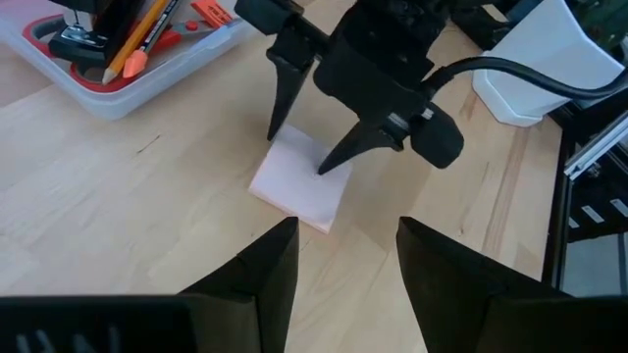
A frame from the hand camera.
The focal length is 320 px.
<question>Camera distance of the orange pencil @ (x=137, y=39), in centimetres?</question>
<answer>24.8 centimetres.</answer>
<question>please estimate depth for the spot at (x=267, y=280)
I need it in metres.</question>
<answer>0.067 metres.</answer>
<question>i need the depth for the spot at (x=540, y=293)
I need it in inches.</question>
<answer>2.3 inches.</answer>
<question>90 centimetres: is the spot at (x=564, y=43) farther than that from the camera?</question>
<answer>No.</answer>
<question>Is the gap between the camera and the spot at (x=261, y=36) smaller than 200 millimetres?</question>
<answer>No.</answer>
